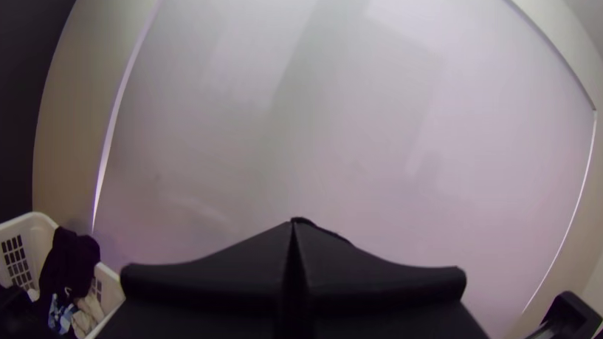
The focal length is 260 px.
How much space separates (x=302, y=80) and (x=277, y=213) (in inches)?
13.87

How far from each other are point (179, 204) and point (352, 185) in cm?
48.8

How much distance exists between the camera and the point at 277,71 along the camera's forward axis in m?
0.618

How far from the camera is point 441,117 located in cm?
62.6

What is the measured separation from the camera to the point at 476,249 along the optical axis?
26.75 inches

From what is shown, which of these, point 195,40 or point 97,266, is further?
point 195,40

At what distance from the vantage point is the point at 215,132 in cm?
64.2

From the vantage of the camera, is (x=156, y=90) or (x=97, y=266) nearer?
(x=97, y=266)

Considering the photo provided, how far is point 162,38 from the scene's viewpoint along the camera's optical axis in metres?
0.607

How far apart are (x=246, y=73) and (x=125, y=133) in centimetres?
43.1

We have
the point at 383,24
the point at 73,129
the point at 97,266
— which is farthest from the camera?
the point at 73,129

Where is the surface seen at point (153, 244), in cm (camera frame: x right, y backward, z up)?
(-47.1, -69.0, -24.5)

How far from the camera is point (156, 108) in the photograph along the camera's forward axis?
63.7 cm

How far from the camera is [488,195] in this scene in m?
0.654

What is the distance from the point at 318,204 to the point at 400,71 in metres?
0.421

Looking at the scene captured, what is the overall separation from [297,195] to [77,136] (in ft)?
2.744

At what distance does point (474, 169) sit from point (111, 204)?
1179 mm

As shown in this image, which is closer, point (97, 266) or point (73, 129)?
point (97, 266)

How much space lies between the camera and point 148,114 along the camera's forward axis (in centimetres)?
64.0

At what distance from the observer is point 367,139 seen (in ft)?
2.098

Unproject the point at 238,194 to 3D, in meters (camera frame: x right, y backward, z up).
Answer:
(-0.167, -0.663, -0.067)

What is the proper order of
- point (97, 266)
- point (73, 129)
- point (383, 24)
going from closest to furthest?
point (97, 266) < point (383, 24) < point (73, 129)

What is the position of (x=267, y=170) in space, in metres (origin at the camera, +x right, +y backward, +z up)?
(-0.087, -0.653, -0.002)
